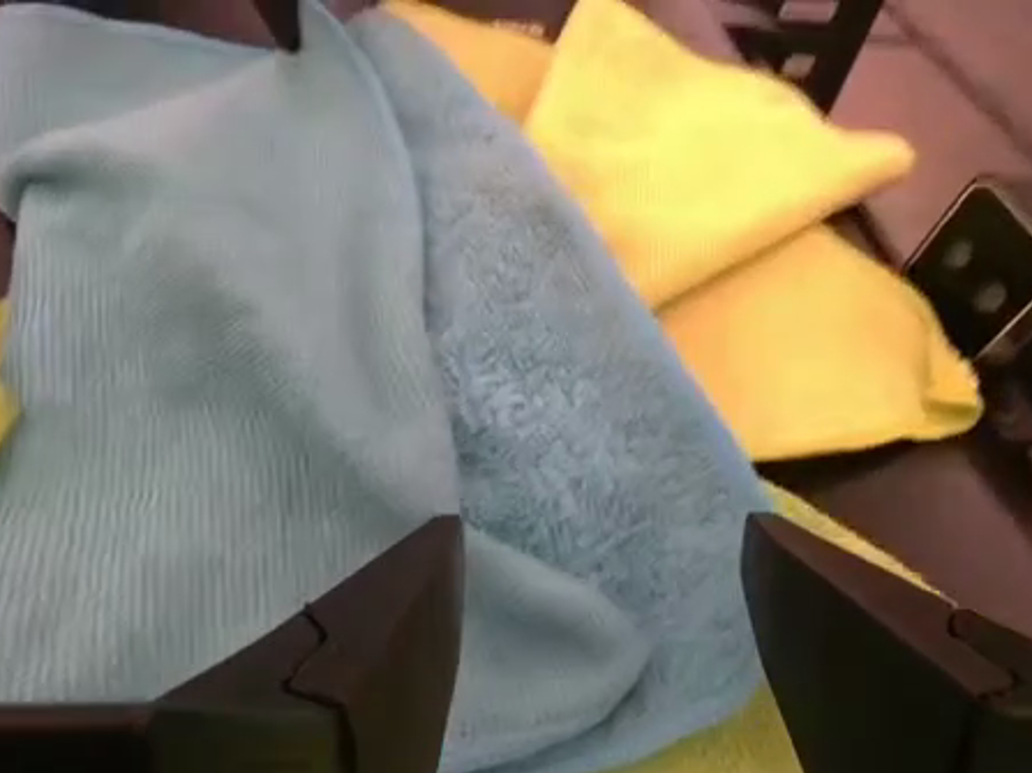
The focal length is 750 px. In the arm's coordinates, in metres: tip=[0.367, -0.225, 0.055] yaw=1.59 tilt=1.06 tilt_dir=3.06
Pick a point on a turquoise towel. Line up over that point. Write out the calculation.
Turquoise towel: at (335, 347)
Spot straight below the gripper: (550, 677)
Error right in the image: about -0.054 m
Error up in the image: about 0.075 m
Image right, in the arm's axes = (cos(yaw), sin(yaw)) = (cos(1.59), sin(1.59)) = (-0.019, 1.000)
Image up, in the arm's axes = (-sin(yaw), cos(yaw)) = (-1.000, -0.019)
Move = error right * image right + error up * image up = -0.054 * (-0.019, 1.000) + 0.075 * (-1.000, -0.019) = (-0.074, -0.055) m
Goal = tip + move = (0.367, -0.225) + (-0.074, -0.055) = (0.293, -0.280) m
Length of the move = sqrt((-0.074)^2 + (-0.055)^2) = 0.092 m
Lined up before the move (within 0.02 m)? 0.092 >= 0.02, so no
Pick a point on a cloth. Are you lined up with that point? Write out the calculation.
Cloth: at (705, 164)
Spot straight below the gripper: (550, 677)
Error right in the image: about 0.058 m
Error up in the image: about 0.186 m
Image right, in the arm's axes = (cos(yaw), sin(yaw)) = (cos(1.59), sin(1.59)) = (-0.019, 1.000)
Image up, in the arm's axes = (-sin(yaw), cos(yaw)) = (-1.000, -0.019)
Move = error right * image right + error up * image up = 0.058 * (-0.019, 1.000) + 0.186 * (-1.000, -0.019) = (-0.187, 0.054) m
Goal = tip + move = (0.367, -0.225) + (-0.187, 0.054) = (0.180, -0.171) m
Length of the move = sqrt((-0.187)^2 + 0.054^2) = 0.195 m
Lined up (within 0.02 m)? 0.195 >= 0.02, so no
